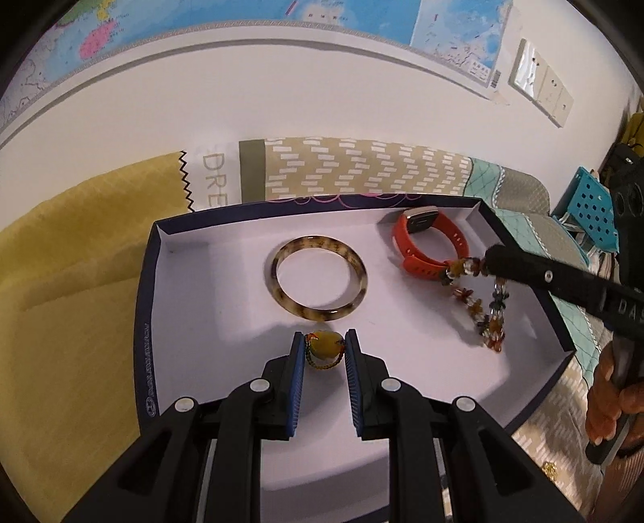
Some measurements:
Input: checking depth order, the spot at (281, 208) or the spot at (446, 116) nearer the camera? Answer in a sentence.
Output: The spot at (281, 208) is nearer.
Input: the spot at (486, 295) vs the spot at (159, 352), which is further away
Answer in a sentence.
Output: The farther one is the spot at (486, 295).
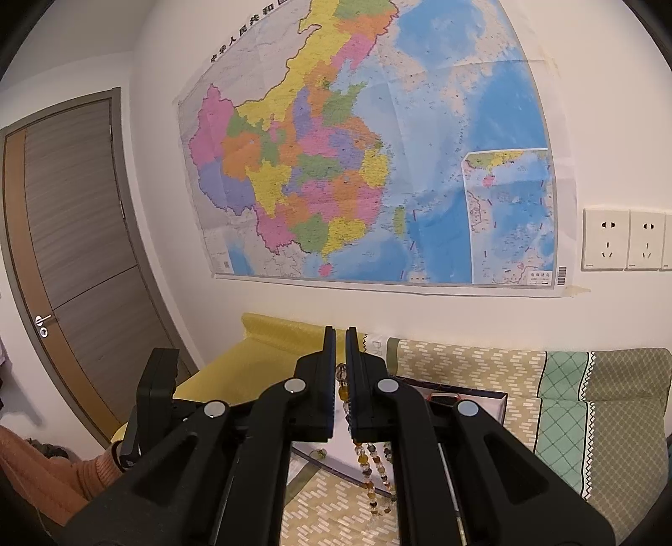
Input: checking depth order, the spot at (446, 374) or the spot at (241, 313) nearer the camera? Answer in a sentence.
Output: The spot at (446, 374) is nearer.
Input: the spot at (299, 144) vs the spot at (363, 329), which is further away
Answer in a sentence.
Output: The farther one is the spot at (363, 329).
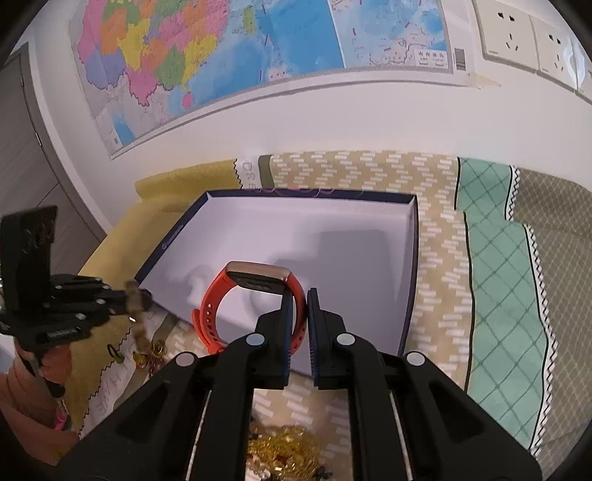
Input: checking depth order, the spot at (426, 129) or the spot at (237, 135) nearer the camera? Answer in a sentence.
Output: The spot at (426, 129) is nearer.
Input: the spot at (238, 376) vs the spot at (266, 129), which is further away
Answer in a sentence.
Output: The farther one is the spot at (266, 129).
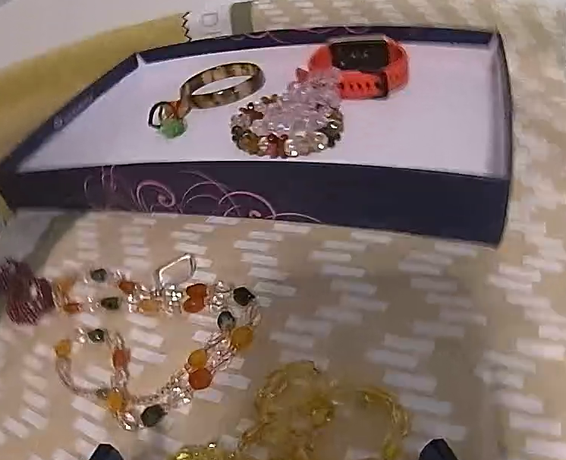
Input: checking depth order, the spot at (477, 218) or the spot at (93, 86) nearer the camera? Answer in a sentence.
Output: The spot at (477, 218) is nearer.
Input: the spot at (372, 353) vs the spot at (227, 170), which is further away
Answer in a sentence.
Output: The farther one is the spot at (227, 170).
